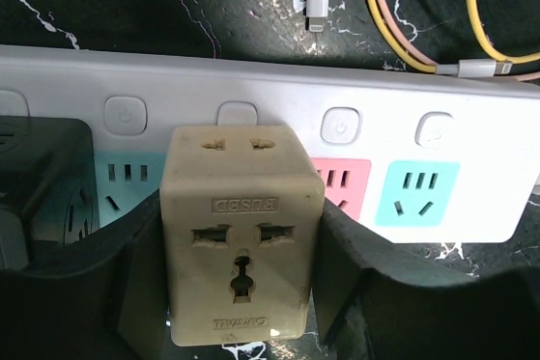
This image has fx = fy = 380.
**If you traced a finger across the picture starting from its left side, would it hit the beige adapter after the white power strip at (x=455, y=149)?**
No.

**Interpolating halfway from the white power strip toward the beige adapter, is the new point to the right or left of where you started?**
Left.

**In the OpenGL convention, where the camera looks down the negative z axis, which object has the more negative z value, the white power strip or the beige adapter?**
The white power strip.

